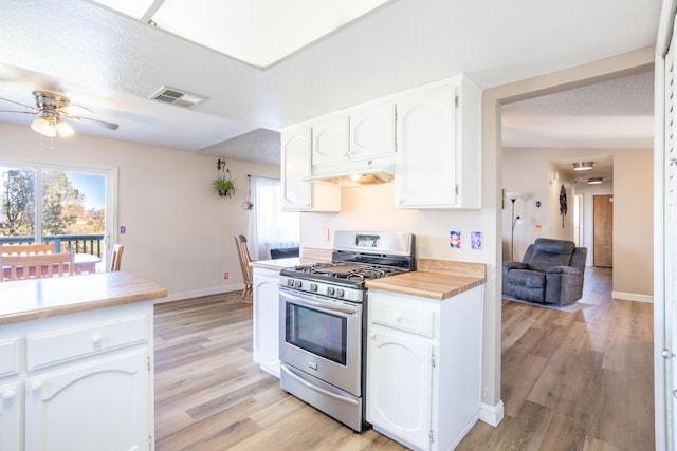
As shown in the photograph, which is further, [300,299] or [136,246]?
[136,246]

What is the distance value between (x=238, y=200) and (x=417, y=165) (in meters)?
4.31

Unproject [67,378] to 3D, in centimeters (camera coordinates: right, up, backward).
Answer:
(-111, -63, -137)

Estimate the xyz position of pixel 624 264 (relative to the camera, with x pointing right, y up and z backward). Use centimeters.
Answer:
(466, -64, -545)

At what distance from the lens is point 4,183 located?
3836mm

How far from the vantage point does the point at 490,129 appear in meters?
2.18

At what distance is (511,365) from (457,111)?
231 cm

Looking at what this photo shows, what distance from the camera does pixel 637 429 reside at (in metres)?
2.06

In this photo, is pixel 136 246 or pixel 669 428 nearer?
pixel 669 428

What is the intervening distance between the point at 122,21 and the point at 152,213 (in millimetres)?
3881

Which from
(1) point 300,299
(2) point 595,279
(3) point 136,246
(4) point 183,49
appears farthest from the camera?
(2) point 595,279

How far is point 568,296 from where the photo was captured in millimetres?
4914

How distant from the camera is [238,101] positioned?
100 inches

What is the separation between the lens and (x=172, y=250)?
5113 millimetres

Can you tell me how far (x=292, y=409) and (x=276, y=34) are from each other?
7.82 ft

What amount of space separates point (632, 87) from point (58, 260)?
445cm

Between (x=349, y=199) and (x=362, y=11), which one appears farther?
(x=349, y=199)

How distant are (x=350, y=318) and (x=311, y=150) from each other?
1.52m

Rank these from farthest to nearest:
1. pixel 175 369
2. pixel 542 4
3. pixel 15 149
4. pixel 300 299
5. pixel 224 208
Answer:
pixel 224 208 > pixel 15 149 > pixel 175 369 > pixel 300 299 > pixel 542 4

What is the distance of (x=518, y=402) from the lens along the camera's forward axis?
238 centimetres

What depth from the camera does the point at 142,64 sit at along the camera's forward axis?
1.95 m

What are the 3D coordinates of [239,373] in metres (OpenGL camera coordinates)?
(-0.83, -1.24, -2.81)

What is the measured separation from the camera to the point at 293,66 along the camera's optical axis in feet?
6.39
